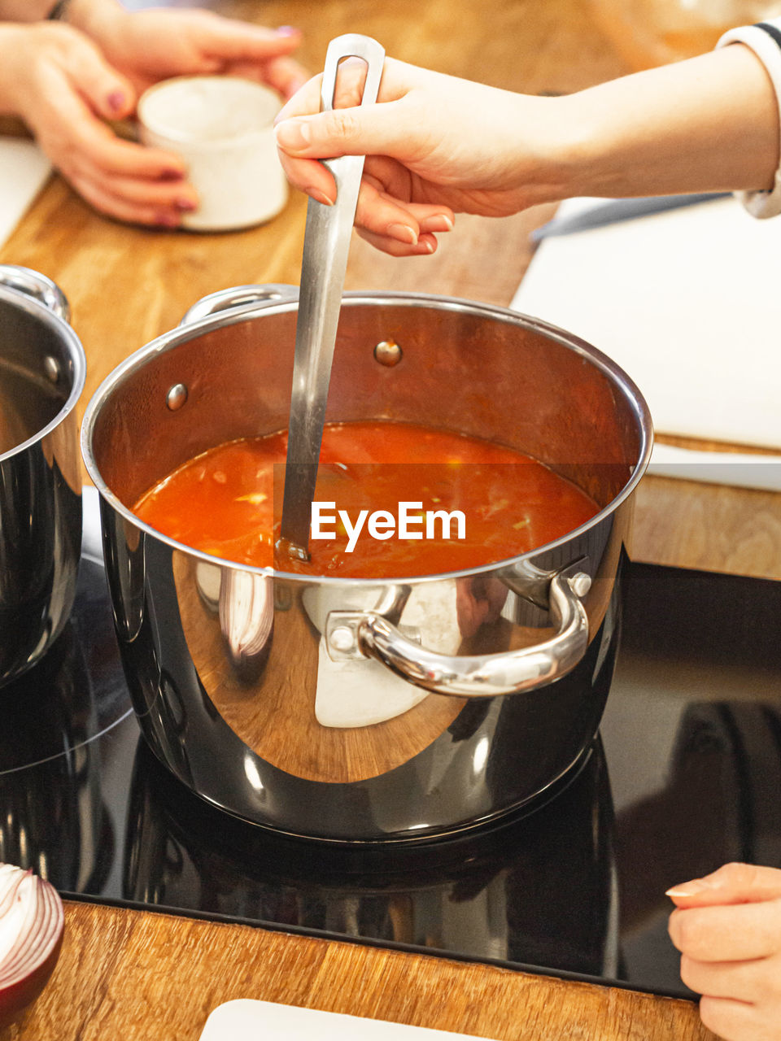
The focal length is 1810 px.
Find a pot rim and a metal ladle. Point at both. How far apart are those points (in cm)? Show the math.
Pot rim: at (368, 300), depth ≈ 79.5 cm
Metal ladle: at (323, 304), depth ≈ 70.7 cm
Gap across the image ≈ 2.1 cm
Depth gap = 79.5 − 70.7 = 8.8 cm
Straight-line distance = √(gap across the image² + depth gap²) = √(2.1² + 8.8²) = 9.0 cm
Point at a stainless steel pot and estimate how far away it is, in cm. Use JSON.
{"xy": [345, 644], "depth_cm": 64.0}
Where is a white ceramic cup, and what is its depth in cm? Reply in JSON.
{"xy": [219, 145], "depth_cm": 106.0}
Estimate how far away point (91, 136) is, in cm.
110.1
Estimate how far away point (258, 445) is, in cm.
84.4
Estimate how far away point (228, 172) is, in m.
1.085
